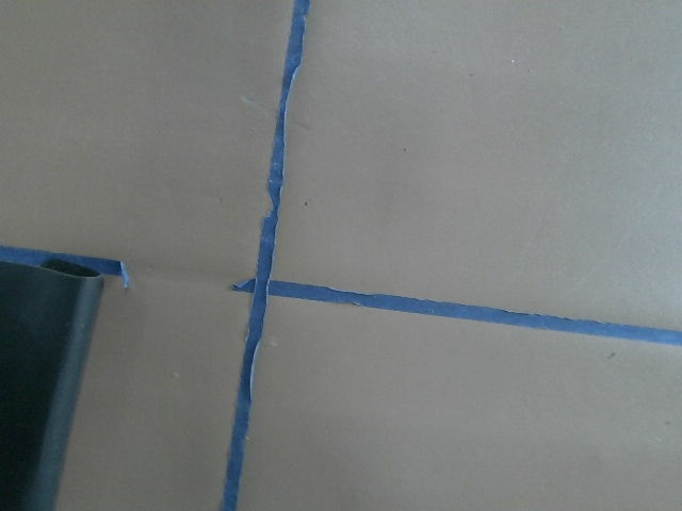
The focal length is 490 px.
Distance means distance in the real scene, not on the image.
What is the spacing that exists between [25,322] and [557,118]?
1.188 feet

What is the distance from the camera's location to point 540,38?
12.80 inches

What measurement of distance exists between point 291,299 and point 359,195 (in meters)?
0.082

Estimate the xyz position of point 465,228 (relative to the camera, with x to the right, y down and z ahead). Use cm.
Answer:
(8.2, -1.7, 32.8)

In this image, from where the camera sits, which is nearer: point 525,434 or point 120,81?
point 120,81

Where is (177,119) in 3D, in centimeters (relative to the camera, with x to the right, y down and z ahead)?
(-10.5, -8.5, 31.3)

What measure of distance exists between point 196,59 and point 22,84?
109 mm

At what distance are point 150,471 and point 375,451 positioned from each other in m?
0.148

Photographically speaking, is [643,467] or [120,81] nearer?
[120,81]

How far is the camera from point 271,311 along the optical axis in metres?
0.322

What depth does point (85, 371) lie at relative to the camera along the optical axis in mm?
316

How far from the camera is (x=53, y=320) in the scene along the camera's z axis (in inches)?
11.71

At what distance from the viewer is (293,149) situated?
0.318m

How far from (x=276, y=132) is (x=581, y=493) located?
323 mm

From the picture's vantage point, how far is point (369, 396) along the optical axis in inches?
12.93

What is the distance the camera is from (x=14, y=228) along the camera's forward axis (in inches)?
12.20

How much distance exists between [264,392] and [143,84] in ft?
0.696

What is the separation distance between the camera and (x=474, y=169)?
1.070 ft

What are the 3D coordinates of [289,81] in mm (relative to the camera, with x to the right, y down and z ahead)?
(-34, -111, 317)

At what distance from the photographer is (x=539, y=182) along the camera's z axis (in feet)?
1.081
